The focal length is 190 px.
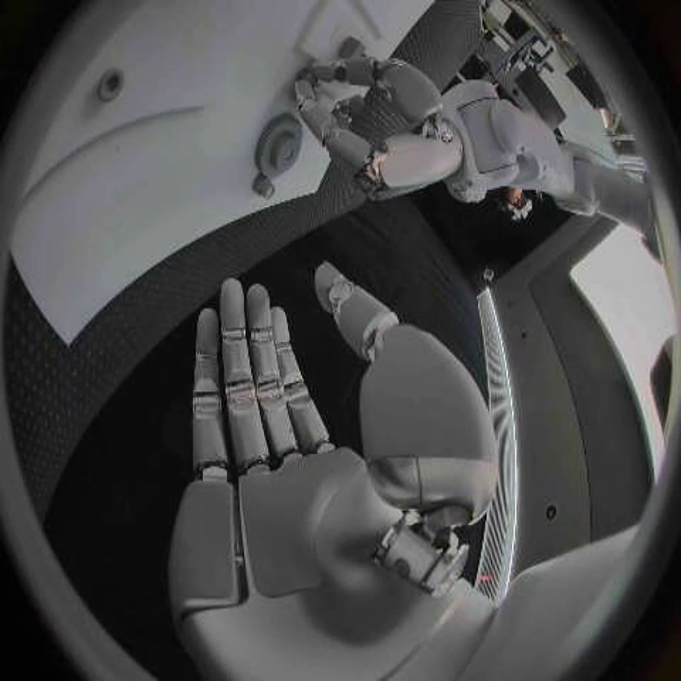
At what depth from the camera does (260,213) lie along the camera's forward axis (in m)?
0.239

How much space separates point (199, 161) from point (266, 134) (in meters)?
0.070

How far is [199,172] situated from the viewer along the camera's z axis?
0.359 ft

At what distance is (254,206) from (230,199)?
0.154 ft

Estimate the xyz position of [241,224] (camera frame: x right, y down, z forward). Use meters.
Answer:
(-0.126, -0.123, 0.220)

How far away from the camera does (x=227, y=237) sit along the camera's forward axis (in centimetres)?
21.1

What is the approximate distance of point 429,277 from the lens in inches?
53.13

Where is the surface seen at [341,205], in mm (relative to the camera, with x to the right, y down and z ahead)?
(17, -317, 508)

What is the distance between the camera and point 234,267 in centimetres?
26.8

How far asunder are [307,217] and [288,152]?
22.3 cm

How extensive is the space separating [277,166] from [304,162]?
3.27 inches

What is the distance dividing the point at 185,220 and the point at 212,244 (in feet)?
0.214

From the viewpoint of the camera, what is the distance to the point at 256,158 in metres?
0.152

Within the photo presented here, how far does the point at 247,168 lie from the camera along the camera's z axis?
0.500 feet

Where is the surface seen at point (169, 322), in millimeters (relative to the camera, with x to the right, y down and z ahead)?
(-219, -17, 193)

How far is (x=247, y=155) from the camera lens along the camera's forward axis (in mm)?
140

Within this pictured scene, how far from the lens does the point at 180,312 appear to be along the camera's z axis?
0.205 metres

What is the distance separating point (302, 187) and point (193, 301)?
22.0 centimetres
